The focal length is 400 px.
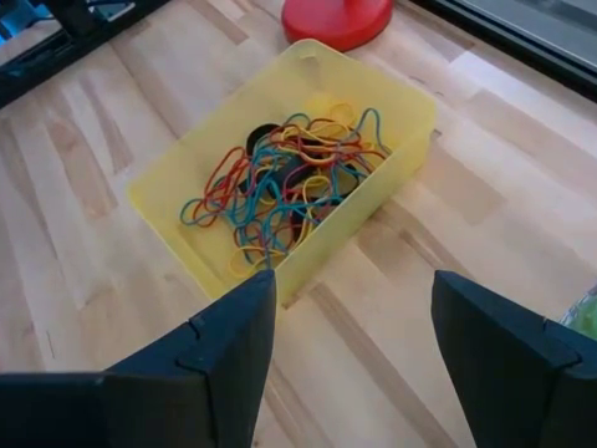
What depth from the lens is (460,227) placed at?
0.357 m

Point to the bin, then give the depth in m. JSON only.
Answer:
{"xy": [356, 215], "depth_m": 0.362}

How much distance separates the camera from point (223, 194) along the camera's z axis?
1.441 feet

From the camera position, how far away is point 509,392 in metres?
0.073

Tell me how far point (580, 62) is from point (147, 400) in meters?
0.492

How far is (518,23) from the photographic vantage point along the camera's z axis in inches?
17.25

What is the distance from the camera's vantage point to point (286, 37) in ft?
1.796

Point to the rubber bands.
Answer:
(289, 187)

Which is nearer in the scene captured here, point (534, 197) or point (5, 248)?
point (534, 197)

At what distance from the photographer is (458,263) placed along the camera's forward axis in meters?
0.341

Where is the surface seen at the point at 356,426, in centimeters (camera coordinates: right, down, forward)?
(4.4, 15.4, 30.4)

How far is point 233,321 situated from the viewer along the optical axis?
76 mm

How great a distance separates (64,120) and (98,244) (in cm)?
24.3

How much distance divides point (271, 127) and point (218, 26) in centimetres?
24.3

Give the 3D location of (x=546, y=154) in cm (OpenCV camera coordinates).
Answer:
(23.5, -6.5, 36.6)

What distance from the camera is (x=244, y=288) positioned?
0.094 m

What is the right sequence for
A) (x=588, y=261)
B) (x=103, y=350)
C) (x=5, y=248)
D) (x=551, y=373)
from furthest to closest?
(x=5, y=248), (x=103, y=350), (x=588, y=261), (x=551, y=373)

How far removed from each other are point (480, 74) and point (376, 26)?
0.142 m
